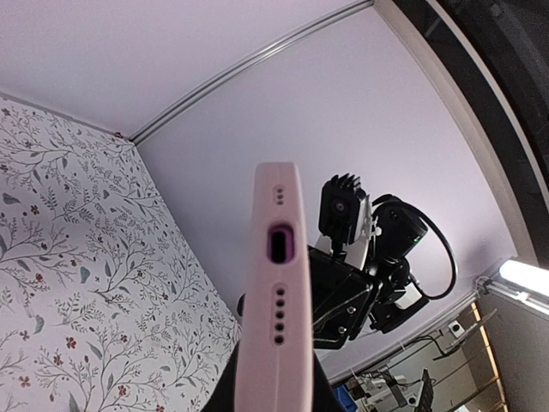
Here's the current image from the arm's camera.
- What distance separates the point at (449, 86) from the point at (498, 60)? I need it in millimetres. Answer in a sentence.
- distance from the point at (449, 86) to the point at (498, 60) is roughly 534 millimetres
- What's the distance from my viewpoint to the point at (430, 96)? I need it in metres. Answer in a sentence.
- Relative to the camera, the point at (430, 96) sits at a depth of 0.815 metres.
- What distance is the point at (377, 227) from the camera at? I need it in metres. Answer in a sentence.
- The point at (377, 227) lies at roughly 0.299 metres from the camera.
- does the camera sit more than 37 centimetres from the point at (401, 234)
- No.
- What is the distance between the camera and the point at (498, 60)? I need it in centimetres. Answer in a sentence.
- The distance from the camera to the point at (498, 60) is 169.8 centimetres.
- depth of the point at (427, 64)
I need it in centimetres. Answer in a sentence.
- From the viewpoint of this photo, the point at (427, 64) is 213.9 centimetres away.
